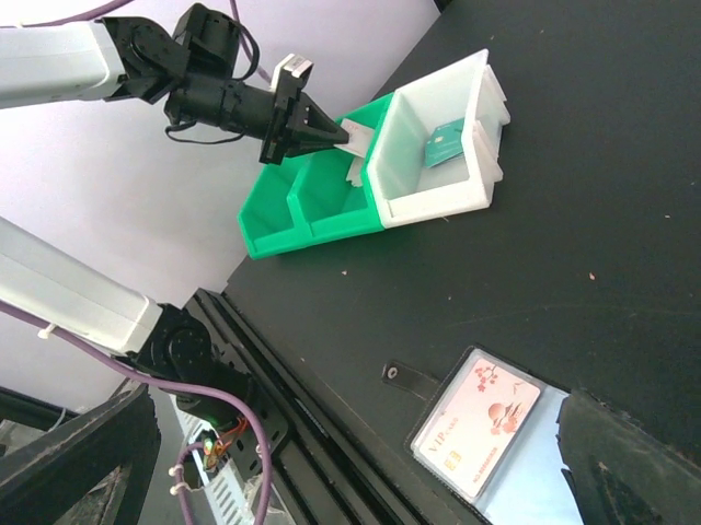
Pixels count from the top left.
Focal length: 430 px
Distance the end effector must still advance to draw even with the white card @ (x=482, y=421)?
155 millimetres
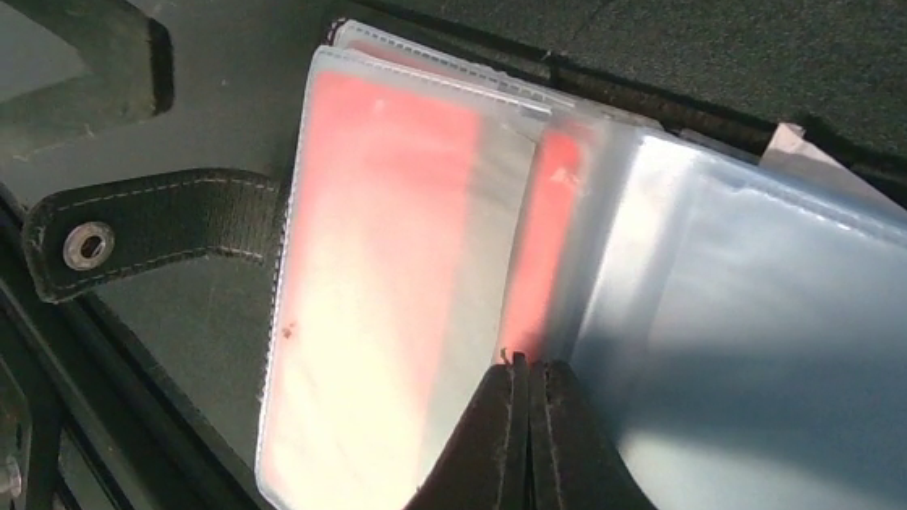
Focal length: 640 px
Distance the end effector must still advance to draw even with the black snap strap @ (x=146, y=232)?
35 millimetres
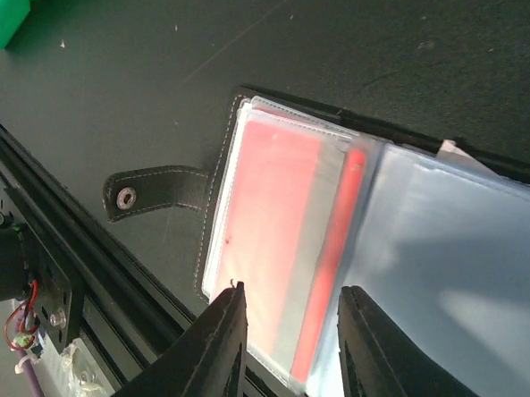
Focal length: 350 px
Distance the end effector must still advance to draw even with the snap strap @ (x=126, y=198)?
55 millimetres
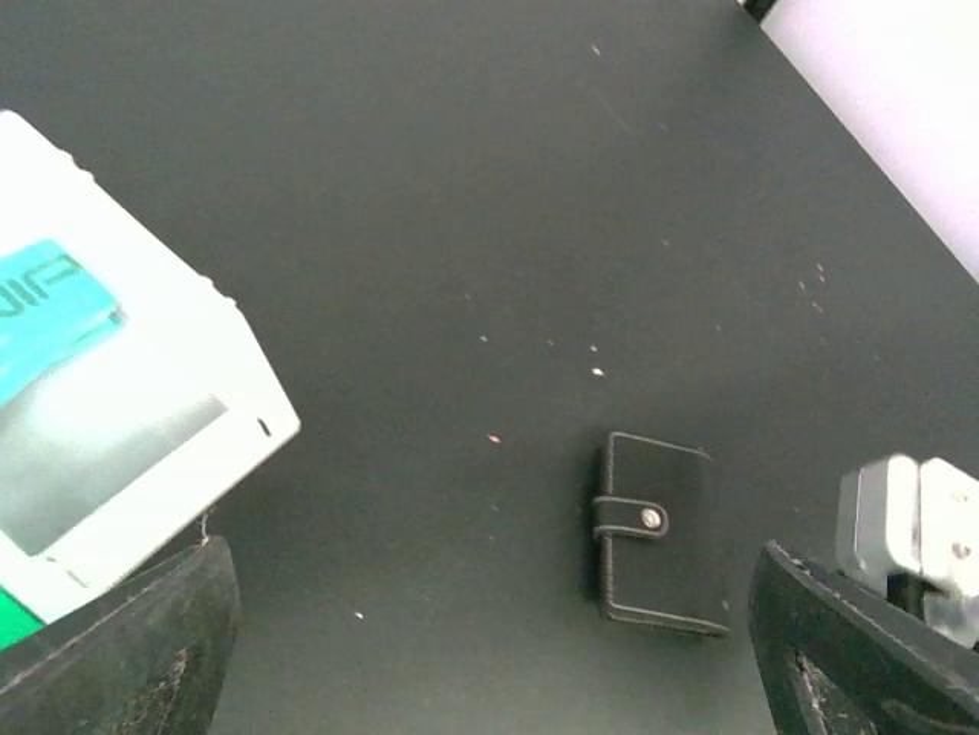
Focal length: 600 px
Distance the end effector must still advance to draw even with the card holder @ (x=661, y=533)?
184 millimetres
